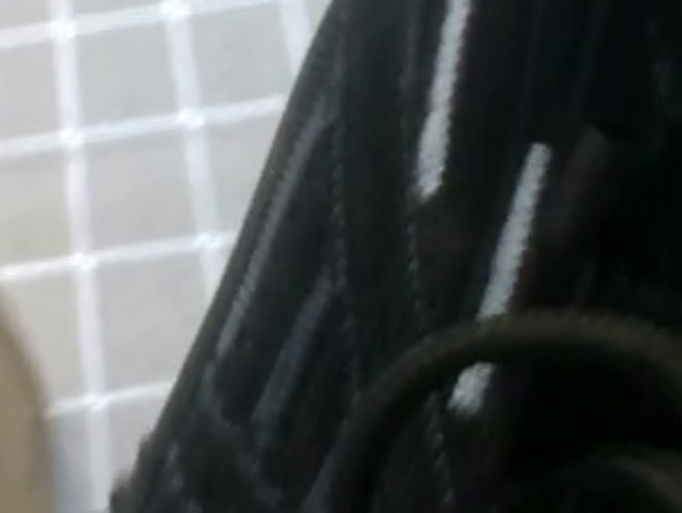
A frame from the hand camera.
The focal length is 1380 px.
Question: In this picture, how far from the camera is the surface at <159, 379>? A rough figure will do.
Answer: 39 centimeters

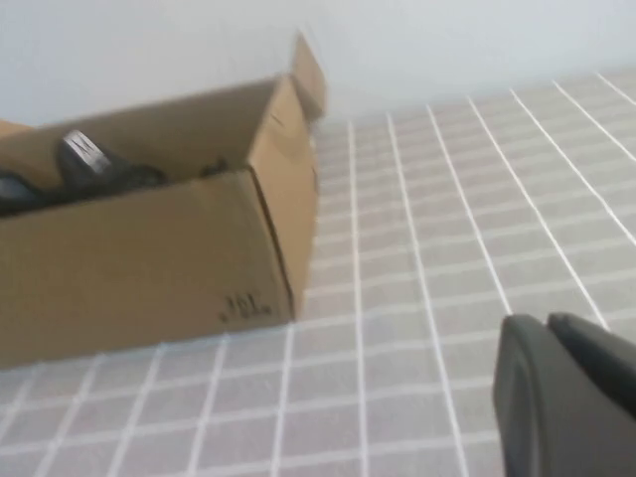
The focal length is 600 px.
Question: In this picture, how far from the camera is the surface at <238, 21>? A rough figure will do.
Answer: 66 centimeters

